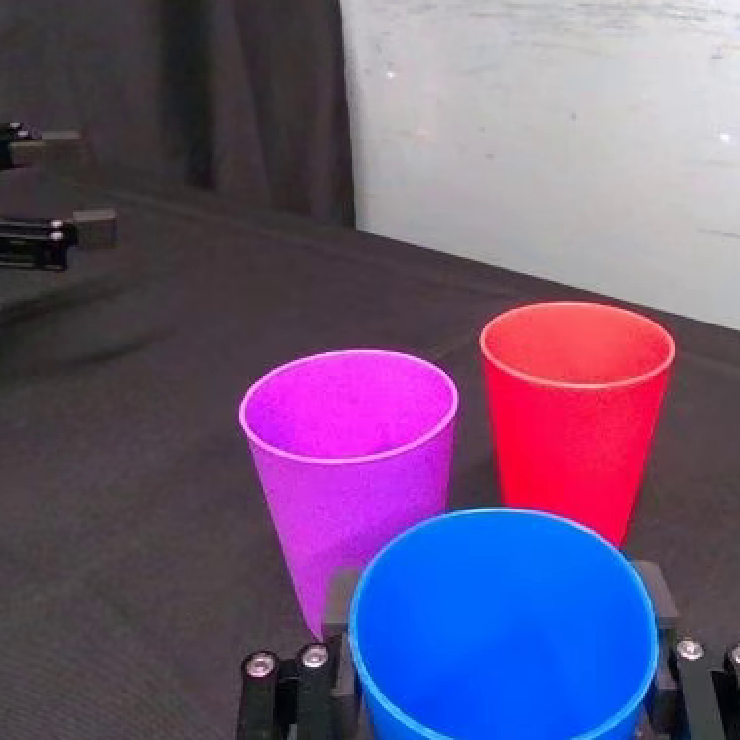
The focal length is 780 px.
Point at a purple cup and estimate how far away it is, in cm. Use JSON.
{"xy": [347, 428], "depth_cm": 26.6}
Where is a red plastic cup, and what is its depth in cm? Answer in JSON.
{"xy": [549, 345], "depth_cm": 29.4}
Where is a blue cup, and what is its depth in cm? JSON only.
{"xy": [505, 626], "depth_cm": 18.4}
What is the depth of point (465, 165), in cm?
88.4
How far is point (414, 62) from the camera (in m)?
0.88
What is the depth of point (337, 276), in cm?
53.4
